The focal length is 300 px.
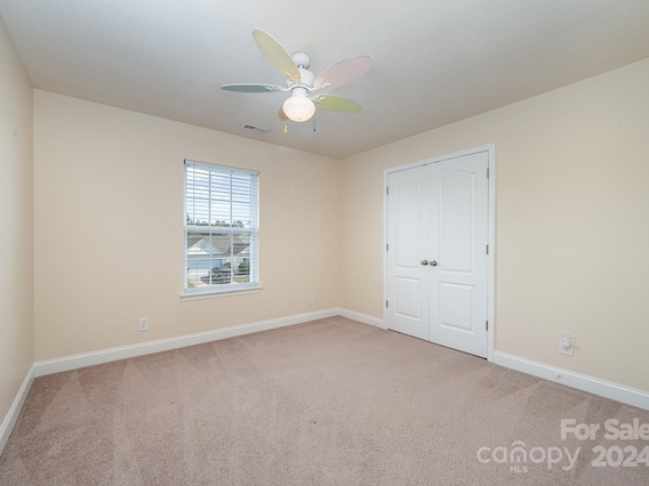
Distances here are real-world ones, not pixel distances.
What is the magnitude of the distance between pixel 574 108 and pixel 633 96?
1.13ft

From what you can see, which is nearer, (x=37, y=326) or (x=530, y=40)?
(x=530, y=40)

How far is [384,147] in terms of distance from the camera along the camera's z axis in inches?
166

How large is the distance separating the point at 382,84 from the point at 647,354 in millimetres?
2854

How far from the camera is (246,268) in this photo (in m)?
3.91

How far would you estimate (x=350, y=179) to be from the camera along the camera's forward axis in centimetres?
476

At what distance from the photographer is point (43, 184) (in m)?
2.59

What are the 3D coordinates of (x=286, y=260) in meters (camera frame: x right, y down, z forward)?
(-0.56, 0.25, 4.26)

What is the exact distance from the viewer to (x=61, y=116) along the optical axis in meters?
2.65

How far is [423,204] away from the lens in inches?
148

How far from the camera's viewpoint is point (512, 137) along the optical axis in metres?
2.98

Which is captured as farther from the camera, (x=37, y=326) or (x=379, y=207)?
(x=379, y=207)

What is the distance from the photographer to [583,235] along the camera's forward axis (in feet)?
8.43

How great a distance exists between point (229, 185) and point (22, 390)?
2.63m

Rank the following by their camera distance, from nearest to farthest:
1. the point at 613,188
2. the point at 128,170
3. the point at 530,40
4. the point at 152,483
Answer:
the point at 152,483 → the point at 530,40 → the point at 613,188 → the point at 128,170

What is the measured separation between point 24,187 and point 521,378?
4.45m

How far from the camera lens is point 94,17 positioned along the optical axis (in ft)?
5.77

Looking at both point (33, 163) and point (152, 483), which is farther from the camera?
point (33, 163)

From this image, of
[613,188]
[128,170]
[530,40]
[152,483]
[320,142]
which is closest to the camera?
[152,483]

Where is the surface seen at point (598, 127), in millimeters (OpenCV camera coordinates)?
(2185, -929, 2497)

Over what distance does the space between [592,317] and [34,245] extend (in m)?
4.75

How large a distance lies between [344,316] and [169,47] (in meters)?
3.99

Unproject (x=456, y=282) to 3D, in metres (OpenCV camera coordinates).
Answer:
(1.47, 0.44, 3.43)
